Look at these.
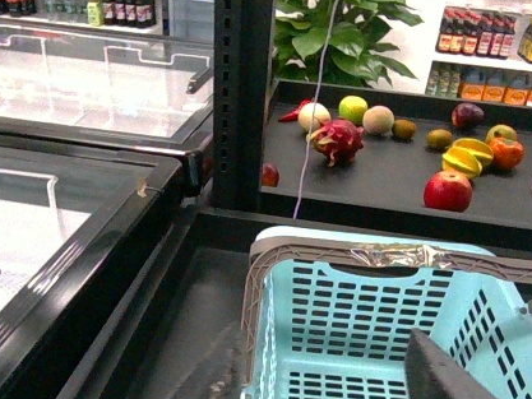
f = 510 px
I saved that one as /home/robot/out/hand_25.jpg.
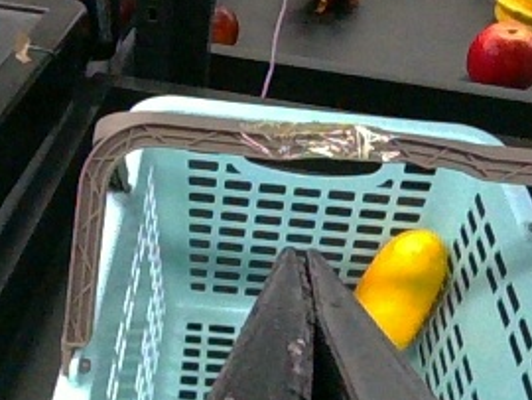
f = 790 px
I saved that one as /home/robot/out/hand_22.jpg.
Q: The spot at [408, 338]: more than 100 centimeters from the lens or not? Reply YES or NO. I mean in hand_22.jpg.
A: NO.
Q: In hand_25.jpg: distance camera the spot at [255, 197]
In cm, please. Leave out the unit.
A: 93.4
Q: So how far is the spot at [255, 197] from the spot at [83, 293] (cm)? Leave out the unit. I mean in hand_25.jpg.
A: 44.2
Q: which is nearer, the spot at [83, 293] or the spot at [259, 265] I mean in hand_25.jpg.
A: spot at [259, 265]
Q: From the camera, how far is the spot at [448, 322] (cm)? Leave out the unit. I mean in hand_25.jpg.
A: 63.3
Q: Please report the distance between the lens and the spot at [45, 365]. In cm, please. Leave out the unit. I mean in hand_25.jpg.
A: 47.9
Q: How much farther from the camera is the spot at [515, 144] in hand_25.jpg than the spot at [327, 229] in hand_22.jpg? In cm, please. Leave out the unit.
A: 62.4
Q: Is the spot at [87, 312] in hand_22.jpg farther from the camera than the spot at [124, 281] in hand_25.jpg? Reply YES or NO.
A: NO.
